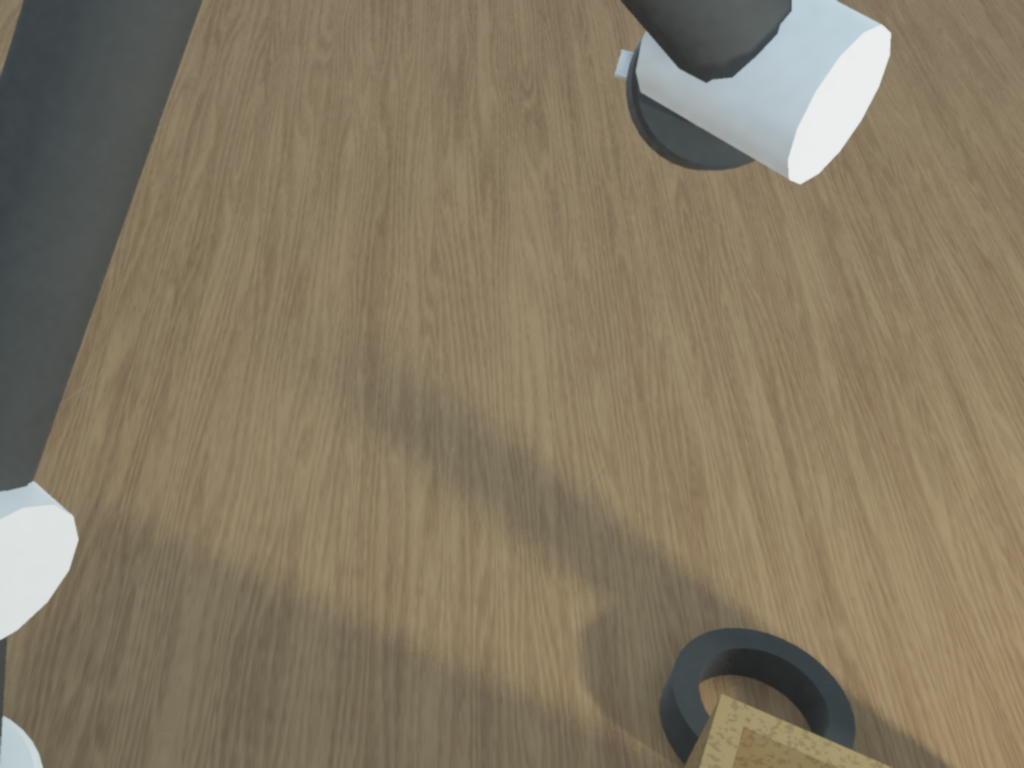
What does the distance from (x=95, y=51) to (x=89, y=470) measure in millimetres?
452

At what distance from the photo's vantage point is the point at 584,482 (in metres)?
0.972

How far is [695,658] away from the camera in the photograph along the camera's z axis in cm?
83.9

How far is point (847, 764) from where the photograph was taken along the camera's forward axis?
676 mm

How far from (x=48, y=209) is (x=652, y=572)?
52.7 cm

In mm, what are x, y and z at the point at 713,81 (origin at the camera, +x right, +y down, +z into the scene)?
(77, -115, 565)

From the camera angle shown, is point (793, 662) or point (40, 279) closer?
point (40, 279)

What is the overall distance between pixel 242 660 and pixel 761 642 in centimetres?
29.7

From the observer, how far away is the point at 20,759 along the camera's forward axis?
0.672 m

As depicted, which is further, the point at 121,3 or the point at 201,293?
the point at 201,293

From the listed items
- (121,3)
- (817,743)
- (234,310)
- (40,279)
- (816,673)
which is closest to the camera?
(121,3)

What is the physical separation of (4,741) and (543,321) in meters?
0.537

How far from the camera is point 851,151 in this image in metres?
1.455

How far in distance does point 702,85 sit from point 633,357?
1.750ft

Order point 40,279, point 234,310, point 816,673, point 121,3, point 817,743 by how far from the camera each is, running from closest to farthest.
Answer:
point 121,3
point 40,279
point 817,743
point 816,673
point 234,310

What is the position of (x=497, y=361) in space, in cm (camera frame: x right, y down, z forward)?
(-1.0, -1.6, 105.0)

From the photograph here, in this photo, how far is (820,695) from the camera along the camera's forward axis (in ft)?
2.765

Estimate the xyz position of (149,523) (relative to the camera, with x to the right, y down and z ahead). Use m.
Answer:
(-0.207, 0.080, 0.850)

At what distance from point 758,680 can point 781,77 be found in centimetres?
43.3

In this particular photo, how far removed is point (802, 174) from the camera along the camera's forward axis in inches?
23.01

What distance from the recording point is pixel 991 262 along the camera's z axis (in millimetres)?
1347

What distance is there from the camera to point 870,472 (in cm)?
105.6

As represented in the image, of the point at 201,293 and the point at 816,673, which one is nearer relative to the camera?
the point at 816,673
